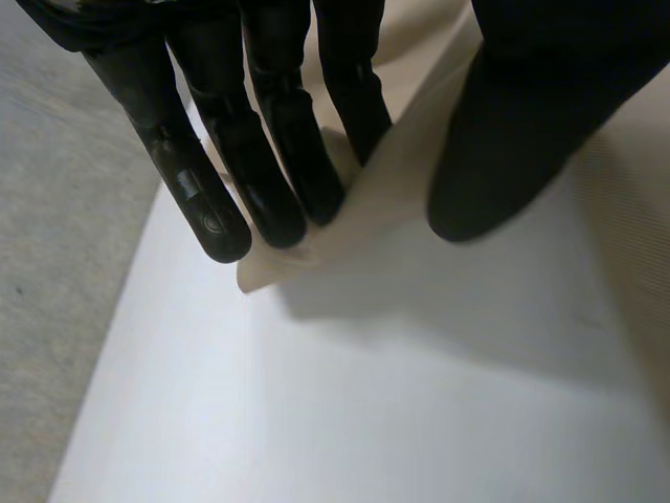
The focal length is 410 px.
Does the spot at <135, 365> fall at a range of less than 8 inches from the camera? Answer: No.
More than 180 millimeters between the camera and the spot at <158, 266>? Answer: Yes.
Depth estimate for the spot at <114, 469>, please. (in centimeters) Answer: Roughly 33.7 centimeters.
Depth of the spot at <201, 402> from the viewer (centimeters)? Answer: Roughly 25.9 centimeters.
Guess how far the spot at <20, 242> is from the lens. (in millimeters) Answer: Roughly 446 millimeters.
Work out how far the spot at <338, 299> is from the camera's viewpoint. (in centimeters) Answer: Roughly 19.5 centimeters.
